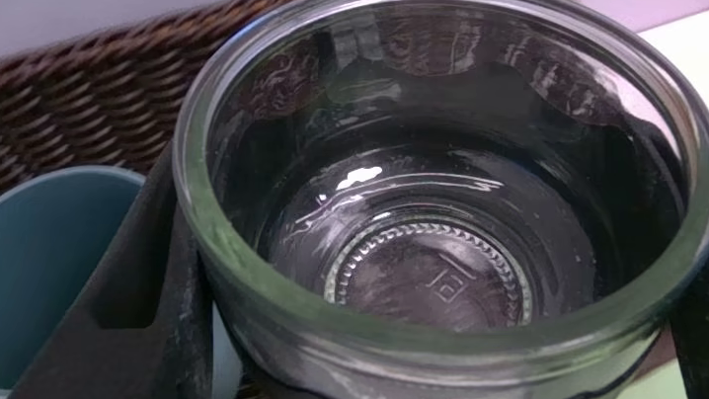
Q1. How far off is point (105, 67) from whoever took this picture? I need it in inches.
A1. 10.1

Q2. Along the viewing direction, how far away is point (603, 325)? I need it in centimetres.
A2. 7.3

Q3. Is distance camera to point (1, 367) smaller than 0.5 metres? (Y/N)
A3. Y

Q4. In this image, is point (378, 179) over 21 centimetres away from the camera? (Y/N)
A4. N

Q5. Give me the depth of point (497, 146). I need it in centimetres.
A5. 13.0

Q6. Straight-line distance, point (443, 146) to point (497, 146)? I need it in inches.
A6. 0.4

